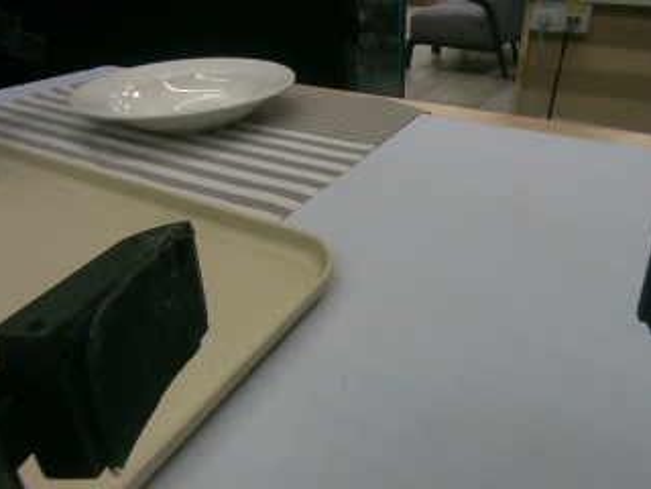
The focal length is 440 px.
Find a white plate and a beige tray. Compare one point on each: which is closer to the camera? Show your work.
White plate: at (182, 92), depth ≈ 50.4 cm
Beige tray: at (255, 267), depth ≈ 25.1 cm
Compare the depths: 25.1 < 50.4
Closer to the camera: beige tray
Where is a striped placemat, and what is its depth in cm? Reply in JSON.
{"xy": [296, 139], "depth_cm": 41.5}
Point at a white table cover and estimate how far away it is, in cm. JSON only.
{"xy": [527, 306], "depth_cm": 22.8}
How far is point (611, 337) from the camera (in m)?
0.21
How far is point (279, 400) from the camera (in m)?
0.18
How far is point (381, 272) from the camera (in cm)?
25.4
